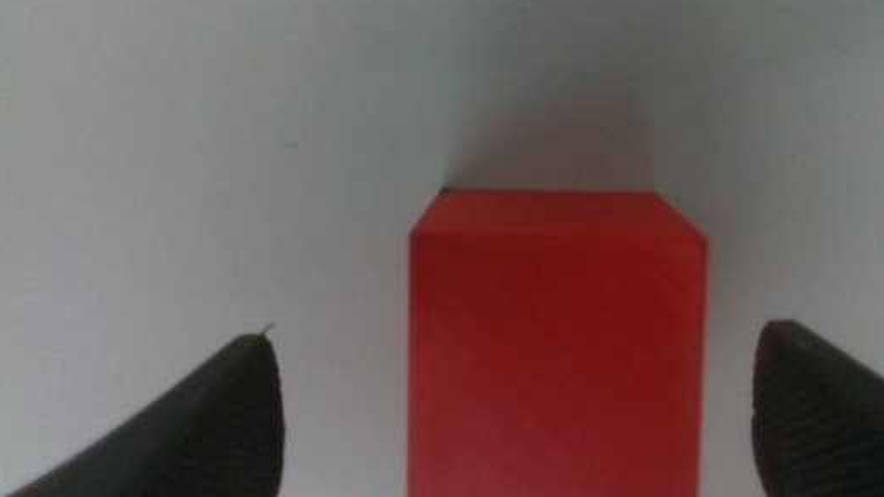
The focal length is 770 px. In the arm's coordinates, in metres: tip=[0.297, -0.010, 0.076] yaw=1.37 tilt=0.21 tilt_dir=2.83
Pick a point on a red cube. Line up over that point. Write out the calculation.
Red cube: at (554, 343)
Where the gripper would land: (511, 356)
Error right in the picture ~ 0.008 m
Error up in the picture ~ 0.003 m
Picture right, in the arm's axes = (cos(yaw), sin(yaw)) = (cos(1.37), sin(1.37)) = (0.199, 0.980)
Picture up, in the arm's axes = (-sin(yaw), cos(yaw)) = (-0.980, 0.199)
Move = error right * picture right + error up * picture up = 0.008 * (0.199, 0.980) + 0.003 * (-0.980, 0.199) = (-0.001, 0.008) m
New position = tip + move = (0.297, -0.010) + (-0.001, 0.008) = (0.296, -0.002) m
Distance to move = sqrt((-0.001)**2 + 0.008**2) = 0.008 m
Lined up already (within 0.02 m)? 0.008 < 0.02, so yes
